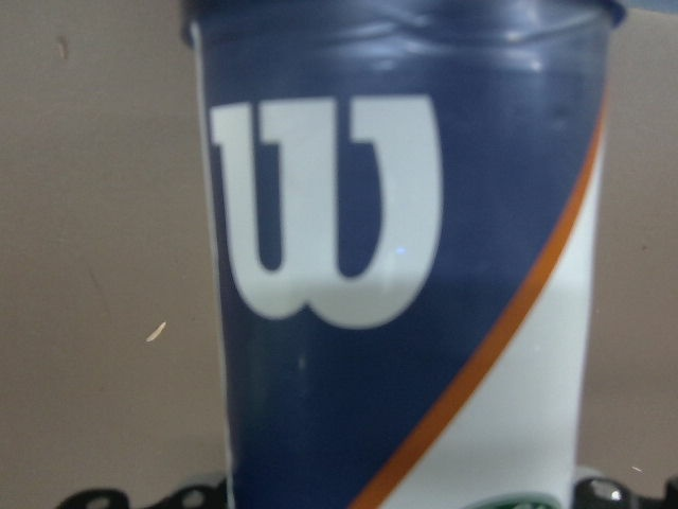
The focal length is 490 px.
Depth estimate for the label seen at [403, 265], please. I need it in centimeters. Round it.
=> 19 centimeters
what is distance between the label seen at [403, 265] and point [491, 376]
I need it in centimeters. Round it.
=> 6 centimeters
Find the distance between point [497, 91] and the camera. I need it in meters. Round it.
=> 0.19 meters
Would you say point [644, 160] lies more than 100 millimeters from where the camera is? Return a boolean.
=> True
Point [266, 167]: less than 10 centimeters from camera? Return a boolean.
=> False
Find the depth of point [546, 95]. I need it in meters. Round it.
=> 0.20 meters
